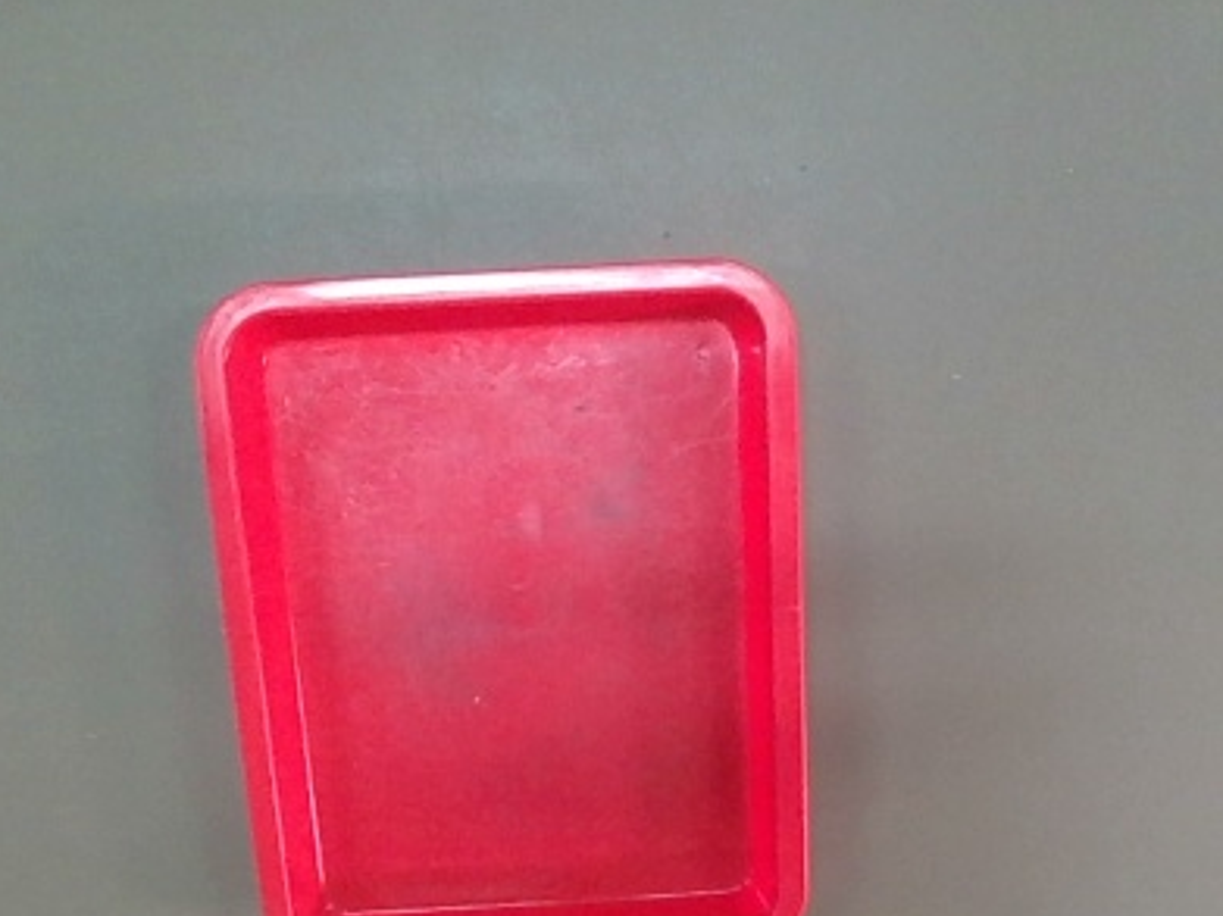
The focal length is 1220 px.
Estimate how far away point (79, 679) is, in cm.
58.5
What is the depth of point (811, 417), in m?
0.567
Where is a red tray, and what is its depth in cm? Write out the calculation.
Position in the image: (508, 492)
Endpoints: (230, 637), (801, 608)
Apparent size = sqrt((801 - 230)**2 + (637 - 608)**2) = 572 px
Real size ~ 26.4 cm
Depth = focal length * real size / apparent size = 1220 * 26.4 / 572 = 56.3 cm
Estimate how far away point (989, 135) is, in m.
0.541
